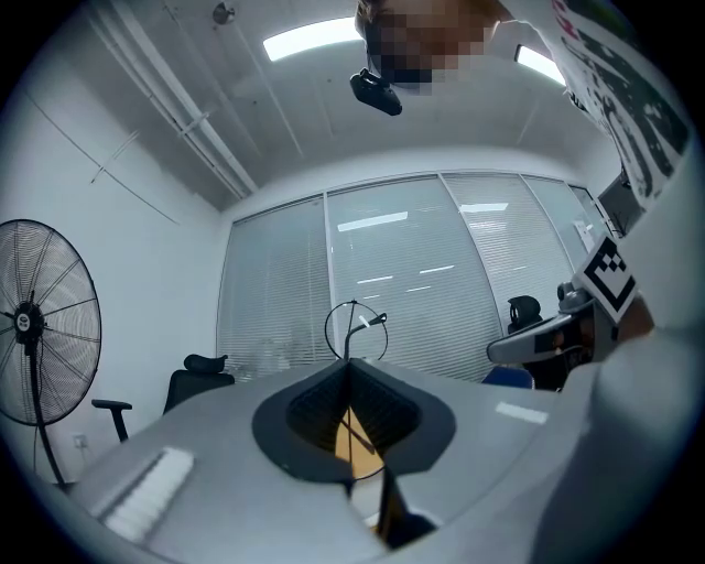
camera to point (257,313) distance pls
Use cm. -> 121.2 centimeters
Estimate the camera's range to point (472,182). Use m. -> 1.260 meters
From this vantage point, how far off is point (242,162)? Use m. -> 1.827 meters
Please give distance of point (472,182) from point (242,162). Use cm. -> 284.7 centimeters
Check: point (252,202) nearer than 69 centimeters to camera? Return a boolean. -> false
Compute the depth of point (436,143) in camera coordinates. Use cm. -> 150.2 centimeters
